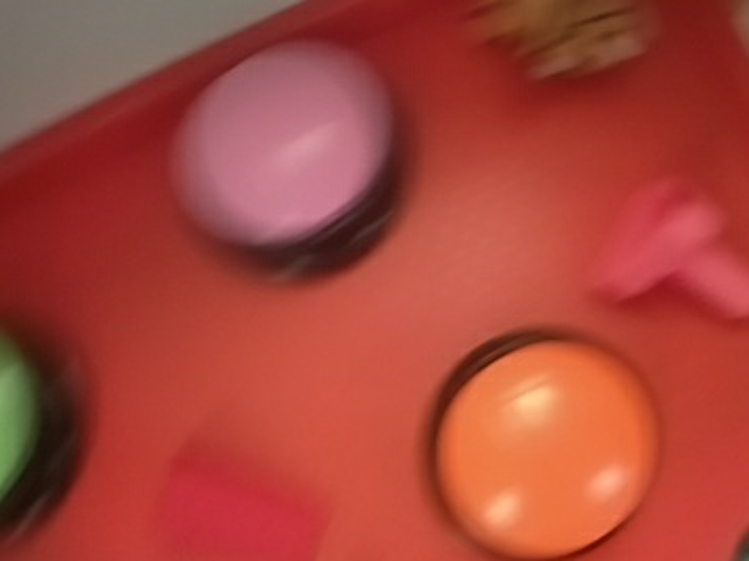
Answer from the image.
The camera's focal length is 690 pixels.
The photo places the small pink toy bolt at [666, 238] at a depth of 24.8 centimeters.
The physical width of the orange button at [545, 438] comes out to 8.1 centimeters.
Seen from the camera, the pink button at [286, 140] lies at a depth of 25.5 centimeters.
